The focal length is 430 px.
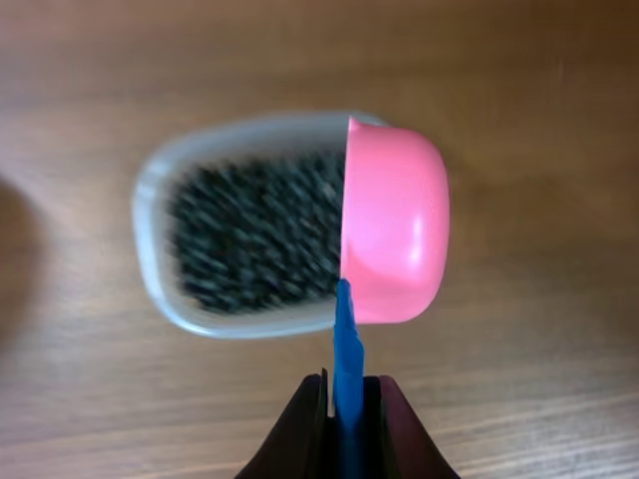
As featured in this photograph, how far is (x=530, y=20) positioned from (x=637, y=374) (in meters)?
0.29

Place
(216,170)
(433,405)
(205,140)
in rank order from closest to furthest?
1. (205,140)
2. (216,170)
3. (433,405)

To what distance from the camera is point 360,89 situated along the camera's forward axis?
12.81 inches

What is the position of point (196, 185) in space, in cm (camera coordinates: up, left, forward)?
(3.3, 7.5, 27.1)

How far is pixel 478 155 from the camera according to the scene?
1.054 feet

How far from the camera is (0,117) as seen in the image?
0.33 meters

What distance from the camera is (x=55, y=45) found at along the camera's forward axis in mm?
330

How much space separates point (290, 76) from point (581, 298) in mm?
278

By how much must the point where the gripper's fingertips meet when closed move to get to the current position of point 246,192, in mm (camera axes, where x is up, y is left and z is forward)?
(64, 51, 174)

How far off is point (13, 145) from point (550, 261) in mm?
406

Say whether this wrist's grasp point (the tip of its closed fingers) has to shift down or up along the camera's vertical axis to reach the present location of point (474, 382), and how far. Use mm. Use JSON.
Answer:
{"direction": "down", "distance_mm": 72}

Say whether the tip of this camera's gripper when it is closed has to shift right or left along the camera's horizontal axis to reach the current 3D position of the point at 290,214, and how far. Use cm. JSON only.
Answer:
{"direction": "left", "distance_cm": 2.4}

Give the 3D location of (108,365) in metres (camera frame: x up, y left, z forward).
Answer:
(-0.090, 0.150, 0.318)

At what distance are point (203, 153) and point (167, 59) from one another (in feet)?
0.40

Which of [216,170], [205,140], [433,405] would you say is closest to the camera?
[205,140]

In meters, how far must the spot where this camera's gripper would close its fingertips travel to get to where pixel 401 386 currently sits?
0.24

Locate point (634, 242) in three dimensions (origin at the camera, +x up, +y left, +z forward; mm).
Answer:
(-3, -245, 316)

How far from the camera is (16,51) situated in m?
0.33

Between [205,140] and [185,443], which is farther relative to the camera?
[185,443]

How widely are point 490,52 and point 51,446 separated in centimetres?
43.4

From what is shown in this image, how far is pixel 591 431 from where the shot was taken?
310 millimetres

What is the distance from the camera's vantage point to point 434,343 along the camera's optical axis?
1.035 feet

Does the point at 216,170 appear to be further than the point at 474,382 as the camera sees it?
No

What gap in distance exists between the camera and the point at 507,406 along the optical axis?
31.2 centimetres

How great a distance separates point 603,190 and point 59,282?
0.41 meters

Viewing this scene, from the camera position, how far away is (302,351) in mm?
316
